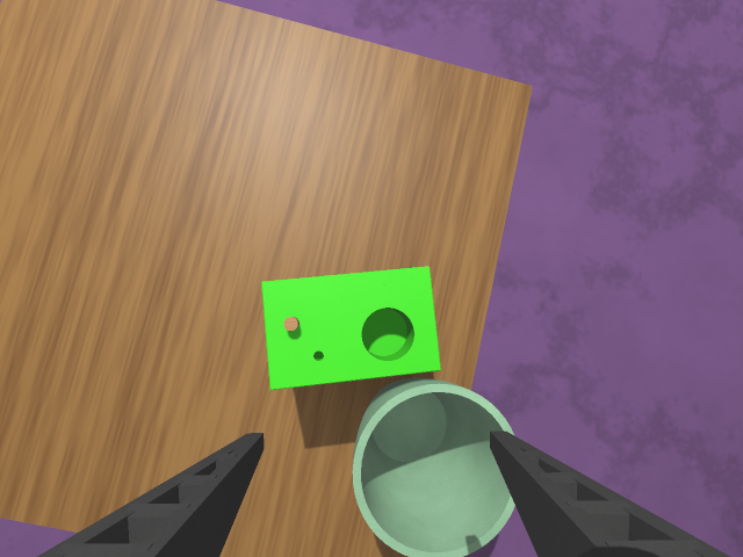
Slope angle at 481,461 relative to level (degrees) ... 83
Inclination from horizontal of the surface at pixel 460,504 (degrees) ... 83
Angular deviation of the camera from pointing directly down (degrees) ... 6
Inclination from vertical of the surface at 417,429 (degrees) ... 90
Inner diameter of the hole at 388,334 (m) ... 0.03
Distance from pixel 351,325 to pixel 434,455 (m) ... 0.13
